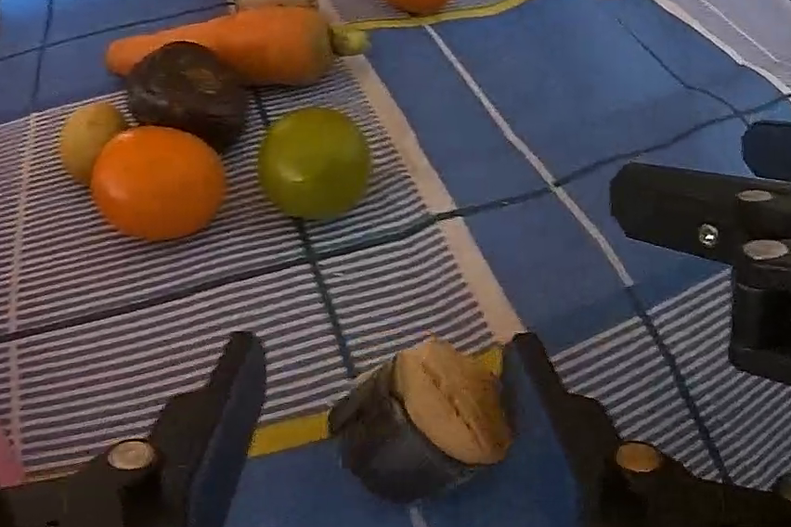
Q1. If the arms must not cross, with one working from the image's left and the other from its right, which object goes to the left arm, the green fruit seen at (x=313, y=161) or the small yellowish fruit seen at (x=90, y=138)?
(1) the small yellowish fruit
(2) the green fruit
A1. (1) the small yellowish fruit

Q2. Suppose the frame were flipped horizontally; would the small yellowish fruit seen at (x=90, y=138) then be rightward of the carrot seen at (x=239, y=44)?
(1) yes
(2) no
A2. (1) yes

